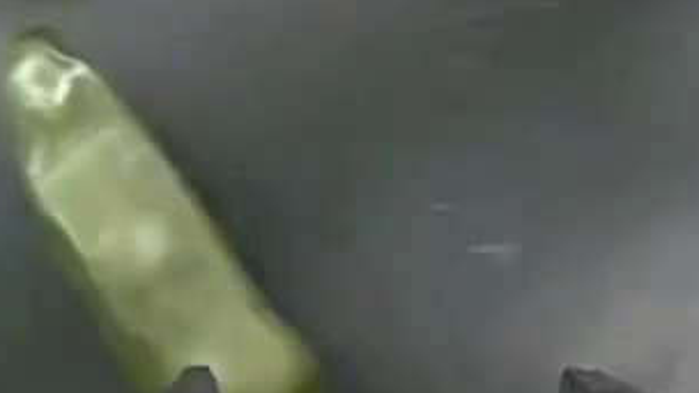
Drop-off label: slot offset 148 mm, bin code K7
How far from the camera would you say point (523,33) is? About 20.2 centimeters
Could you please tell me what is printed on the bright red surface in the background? The background surface is actually dark grey rather than bright red, and no print can be made out on it.
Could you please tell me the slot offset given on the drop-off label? The slot offset given on the label is 148 mm.
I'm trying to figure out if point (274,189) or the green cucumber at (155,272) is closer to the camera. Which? The green cucumber at (155,272)
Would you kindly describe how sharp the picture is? The picture is quite blurry and soft, with little fine detail.
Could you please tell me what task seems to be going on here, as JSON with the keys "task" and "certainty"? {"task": "possibly reaching for or placing an item on a surface", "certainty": "low"}
